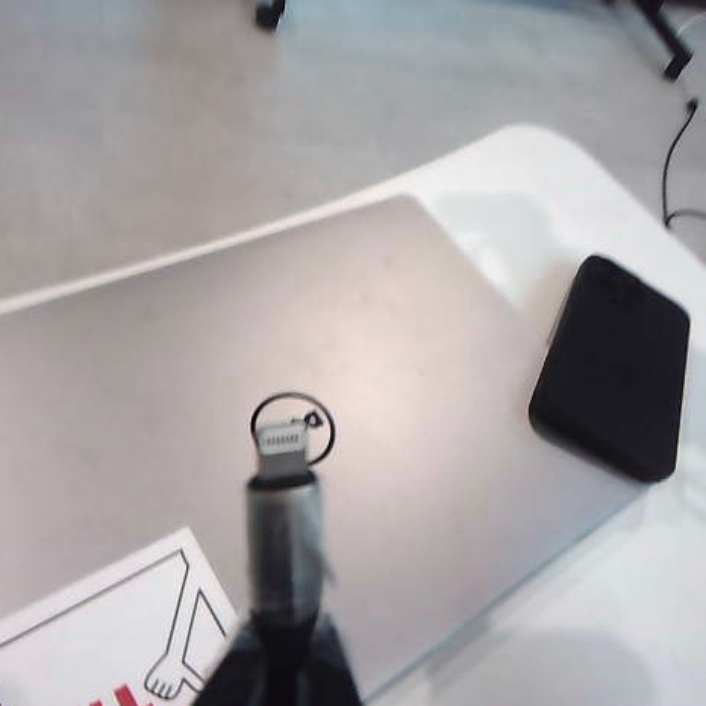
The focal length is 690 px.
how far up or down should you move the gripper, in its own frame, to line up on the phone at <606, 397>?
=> Move the gripper 11.7 cm down.
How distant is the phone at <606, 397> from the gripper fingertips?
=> 31.5 cm in a straight line.
